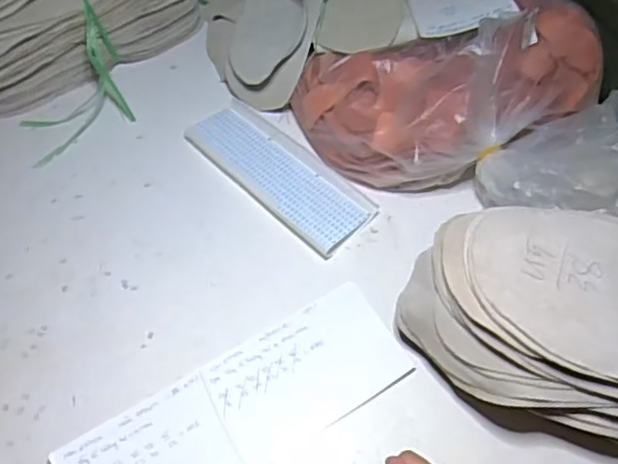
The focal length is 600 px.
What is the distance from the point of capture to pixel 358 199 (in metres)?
0.590

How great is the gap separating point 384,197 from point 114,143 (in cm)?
28.9

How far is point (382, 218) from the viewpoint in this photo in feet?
1.960

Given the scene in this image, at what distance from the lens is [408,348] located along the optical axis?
518 mm

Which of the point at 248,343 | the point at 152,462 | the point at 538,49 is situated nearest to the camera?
the point at 152,462

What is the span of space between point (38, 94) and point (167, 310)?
303 millimetres

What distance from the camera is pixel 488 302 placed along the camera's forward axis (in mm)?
432

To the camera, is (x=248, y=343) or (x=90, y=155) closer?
(x=248, y=343)

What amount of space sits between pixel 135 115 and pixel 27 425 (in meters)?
0.335

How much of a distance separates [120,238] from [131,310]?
7.8 centimetres

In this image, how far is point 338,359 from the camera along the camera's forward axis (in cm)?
51.7

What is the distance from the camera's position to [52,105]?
65.7 cm

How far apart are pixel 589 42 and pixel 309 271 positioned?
0.344 metres

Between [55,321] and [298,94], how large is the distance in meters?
0.324

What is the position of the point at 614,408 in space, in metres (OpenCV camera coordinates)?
(0.210, 0.121, 0.426)

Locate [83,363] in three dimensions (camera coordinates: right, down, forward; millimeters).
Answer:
(-197, 115, 515)

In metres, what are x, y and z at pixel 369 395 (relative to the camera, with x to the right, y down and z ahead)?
(0.049, 0.135, 0.501)

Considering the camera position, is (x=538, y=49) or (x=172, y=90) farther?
(x=172, y=90)

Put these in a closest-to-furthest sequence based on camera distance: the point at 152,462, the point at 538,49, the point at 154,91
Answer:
the point at 152,462, the point at 538,49, the point at 154,91

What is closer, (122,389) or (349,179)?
(122,389)

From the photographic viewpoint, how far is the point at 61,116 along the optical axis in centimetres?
64.9

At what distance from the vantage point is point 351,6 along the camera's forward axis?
2.068 ft

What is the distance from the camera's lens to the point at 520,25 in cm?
55.0
